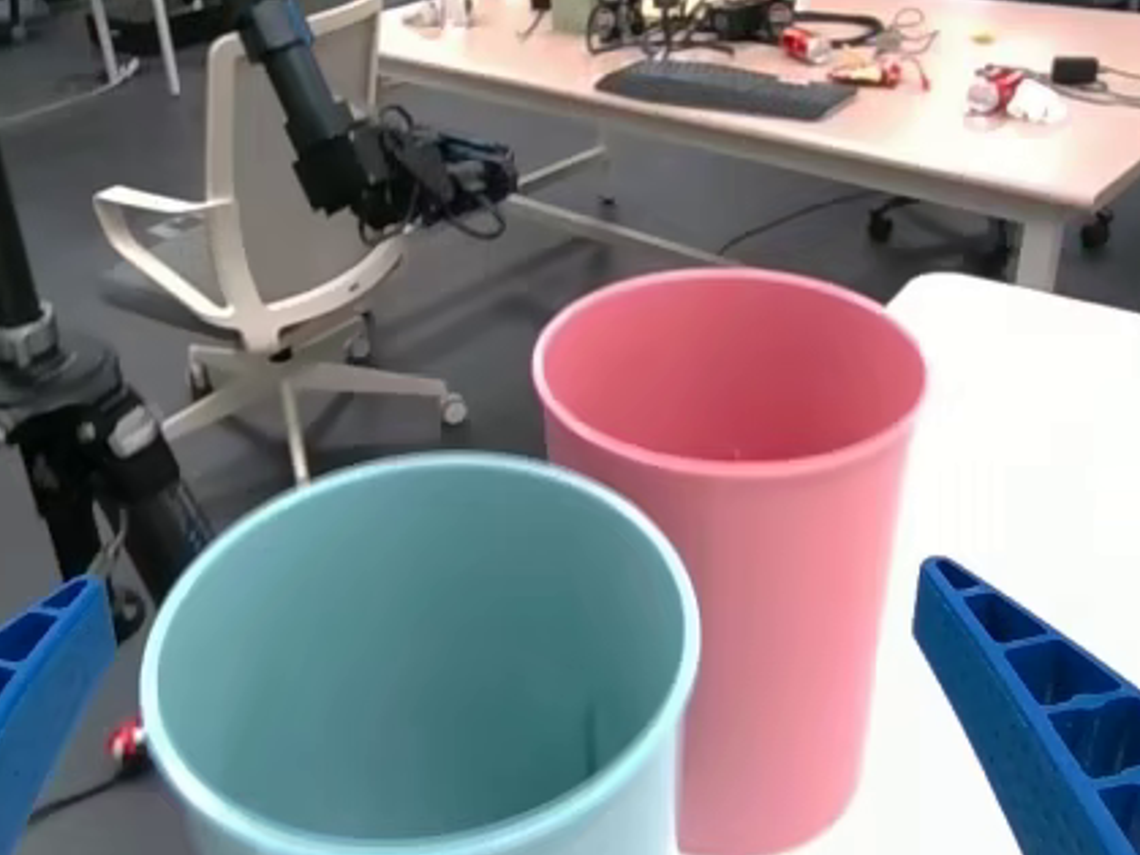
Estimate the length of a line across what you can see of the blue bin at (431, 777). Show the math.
Actual size ≈ 13.0 cm
Edges: (191, 808), (673, 808)
Size in the image = 673 - 191 = 482 px
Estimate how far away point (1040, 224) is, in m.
1.44
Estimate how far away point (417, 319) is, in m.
2.81
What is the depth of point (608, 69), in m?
2.06
